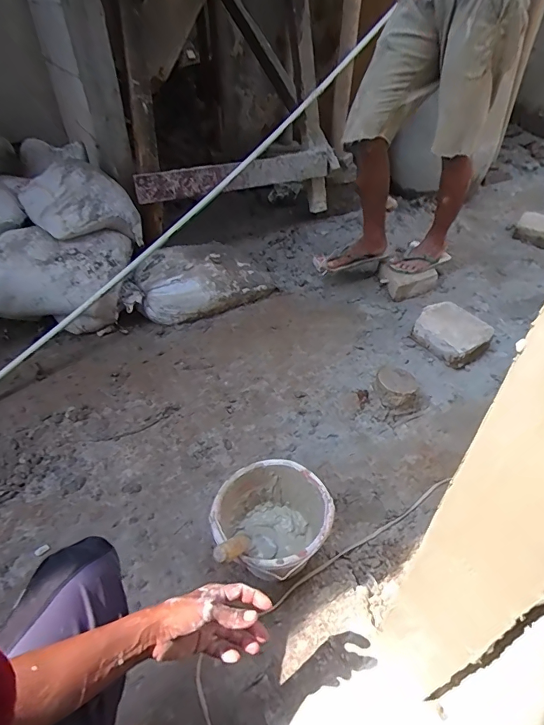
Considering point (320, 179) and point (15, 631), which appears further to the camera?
point (320, 179)

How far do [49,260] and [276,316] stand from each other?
31.05 inches

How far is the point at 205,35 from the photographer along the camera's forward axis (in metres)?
2.168

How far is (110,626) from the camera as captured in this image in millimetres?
489

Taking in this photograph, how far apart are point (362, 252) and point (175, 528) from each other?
1.210 m

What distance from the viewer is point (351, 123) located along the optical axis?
1.297m

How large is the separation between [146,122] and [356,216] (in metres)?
1.016

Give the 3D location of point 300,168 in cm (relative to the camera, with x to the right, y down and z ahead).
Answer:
(11.7, -80.0, 174.4)

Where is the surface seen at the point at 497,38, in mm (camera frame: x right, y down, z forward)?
(561, -804, 1048)

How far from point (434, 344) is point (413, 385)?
0.911ft

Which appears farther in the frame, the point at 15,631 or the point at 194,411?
the point at 194,411

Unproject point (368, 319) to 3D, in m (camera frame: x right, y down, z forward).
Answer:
(0.358, -0.160, 1.561)

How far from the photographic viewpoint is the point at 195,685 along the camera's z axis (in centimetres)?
72.8

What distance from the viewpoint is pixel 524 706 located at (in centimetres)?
50.1

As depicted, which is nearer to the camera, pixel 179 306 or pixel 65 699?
pixel 65 699

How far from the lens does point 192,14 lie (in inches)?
55.17

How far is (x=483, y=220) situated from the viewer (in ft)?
6.767

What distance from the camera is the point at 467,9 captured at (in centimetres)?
103.4

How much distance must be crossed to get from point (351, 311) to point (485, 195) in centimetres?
128.0

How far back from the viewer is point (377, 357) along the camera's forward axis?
141.4cm

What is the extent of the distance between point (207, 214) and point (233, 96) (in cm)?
91.0

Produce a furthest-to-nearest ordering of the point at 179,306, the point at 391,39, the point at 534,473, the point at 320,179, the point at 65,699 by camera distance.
the point at 320,179 → the point at 179,306 → the point at 391,39 → the point at 65,699 → the point at 534,473

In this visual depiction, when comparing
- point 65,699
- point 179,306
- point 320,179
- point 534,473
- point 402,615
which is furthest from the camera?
point 320,179
